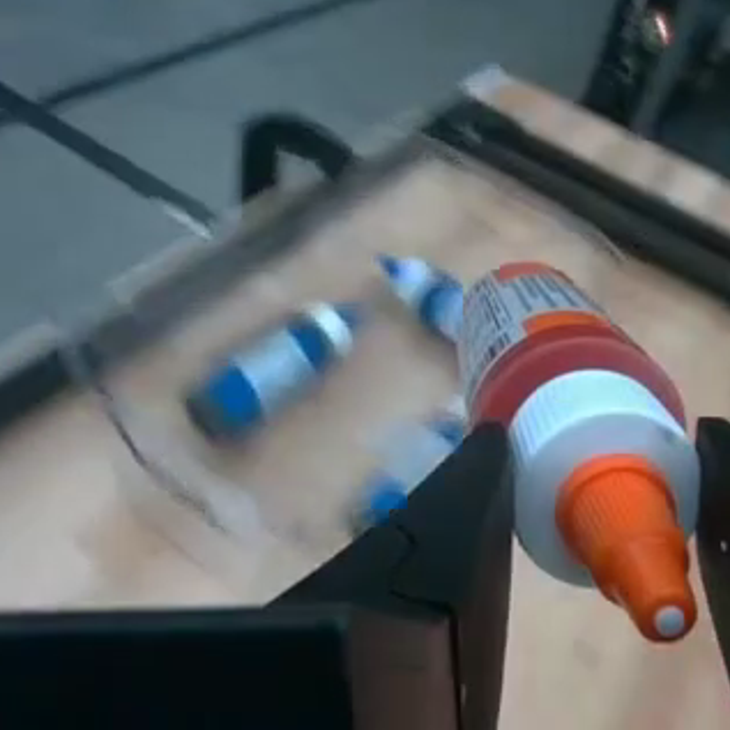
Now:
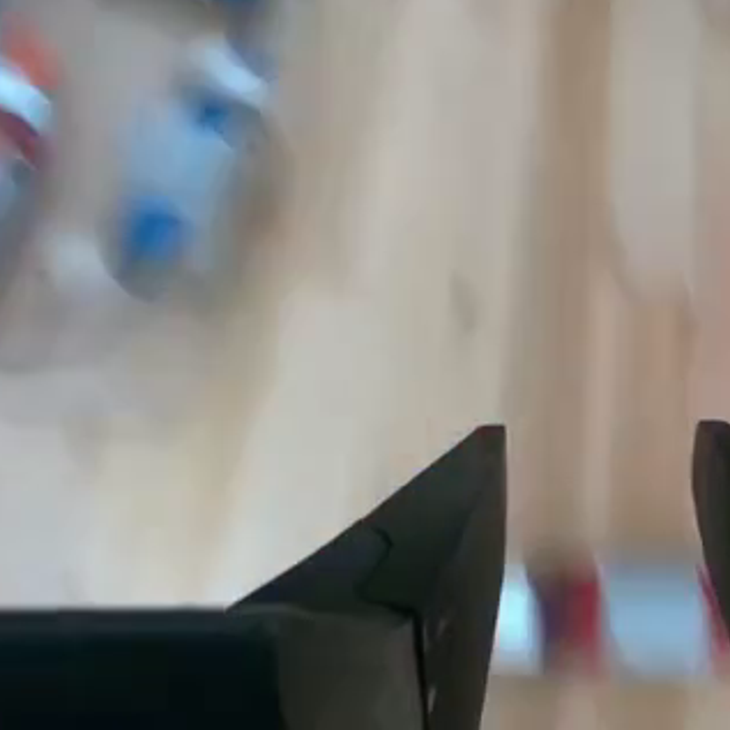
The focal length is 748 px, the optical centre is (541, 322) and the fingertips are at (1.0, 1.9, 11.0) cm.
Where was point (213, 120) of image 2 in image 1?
[446, 437]
